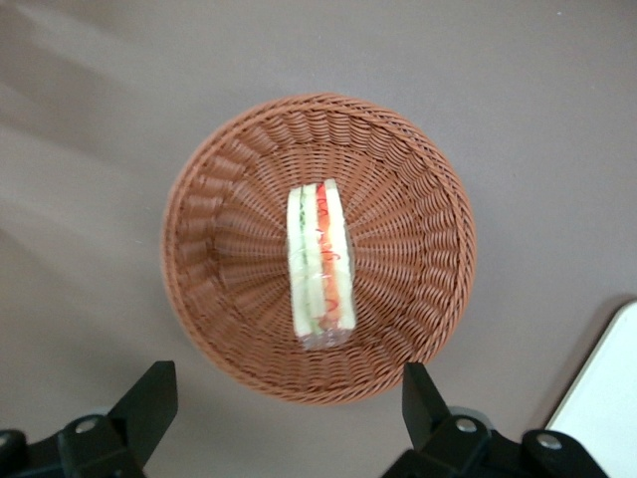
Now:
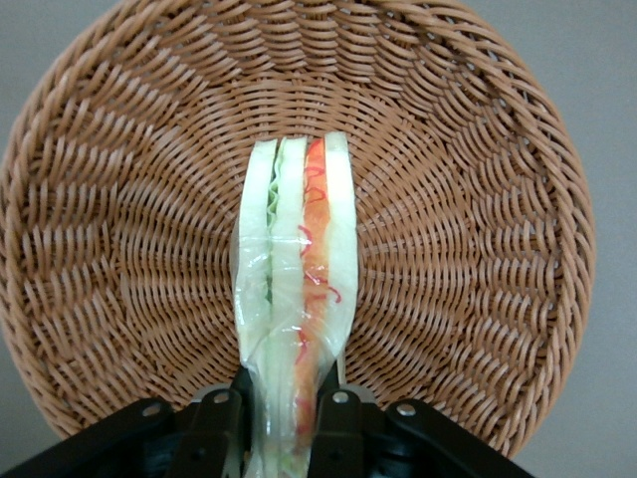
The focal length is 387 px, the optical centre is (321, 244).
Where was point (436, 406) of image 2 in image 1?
[408, 322]
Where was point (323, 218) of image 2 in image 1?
[327, 223]
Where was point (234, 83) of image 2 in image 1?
[274, 153]
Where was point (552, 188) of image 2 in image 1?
[447, 194]
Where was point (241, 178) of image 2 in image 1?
[284, 206]
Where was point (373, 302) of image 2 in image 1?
[365, 265]
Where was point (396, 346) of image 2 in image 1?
[382, 290]
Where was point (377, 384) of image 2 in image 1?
[375, 314]
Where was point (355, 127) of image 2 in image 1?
[344, 170]
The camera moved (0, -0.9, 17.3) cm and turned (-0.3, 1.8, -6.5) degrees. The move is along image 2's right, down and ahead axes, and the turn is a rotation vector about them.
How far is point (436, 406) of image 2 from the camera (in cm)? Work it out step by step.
Match in image 1: (408, 322)
Lens distortion: small
Without the rotation = (408, 322) rotated by (0.3, -1.8, 6.5) degrees = (386, 328)
Parallax in y = 328 - 406 = -78 px
Pixels from centre = 328 - 244 = 84 px
Depth = (focal length × move down - pixels from centre × move ahead) / parallax = (387 × (-0.9) - 84 × 17.3) / (-78) = (-348.3 - 1453.2) / (-78) = -1801.5 / (-78) = 23.1 cm
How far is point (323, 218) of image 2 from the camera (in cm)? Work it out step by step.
Match in image 1: (327, 223)
Lens distortion: small
Without the rotation = (327, 223) rotated by (0.3, -1.8, 6.5) degrees = (317, 221)
Parallax in x = 317 - 323 = -6 px, too small to triangulate
Depth ≈ 15.8 cm
